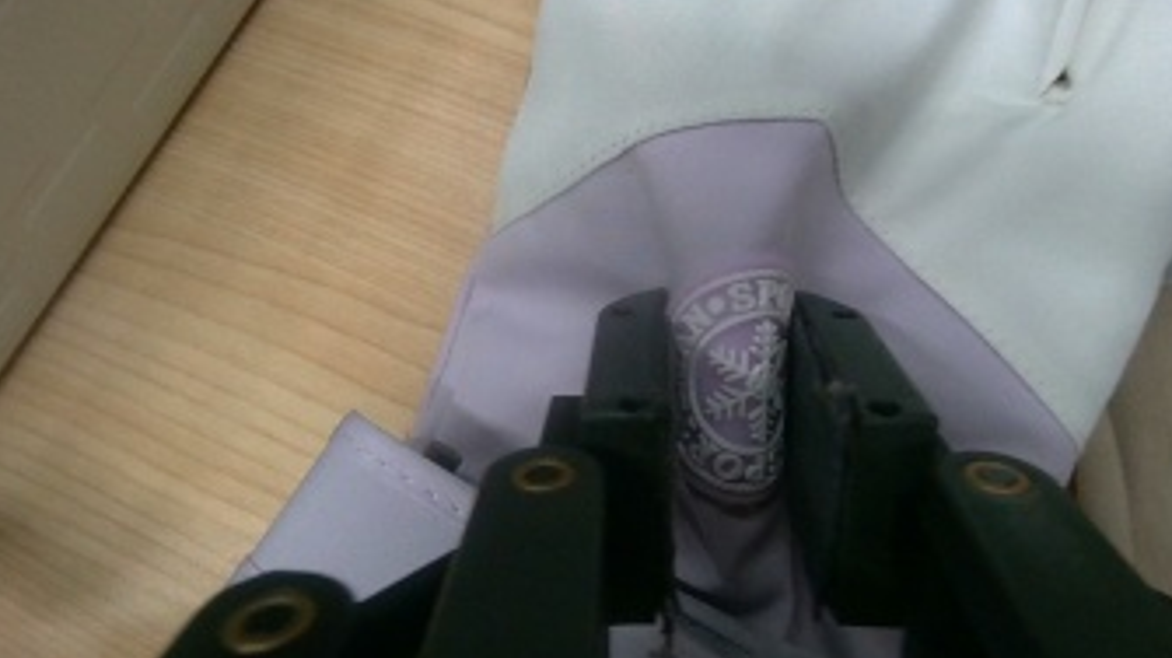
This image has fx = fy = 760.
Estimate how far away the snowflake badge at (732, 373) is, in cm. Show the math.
Actual span ≈ 2.8 cm
Endpoints: (732, 278), (732, 495)
Span in pixels = 495 - 278 = 217 px
Distance from the camera = focal length · actual span / span in pixels = 760 · 2.8 / 217 = 9.8 cm
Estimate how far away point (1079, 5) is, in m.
0.102
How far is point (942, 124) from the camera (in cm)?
10.7
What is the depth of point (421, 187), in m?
0.194
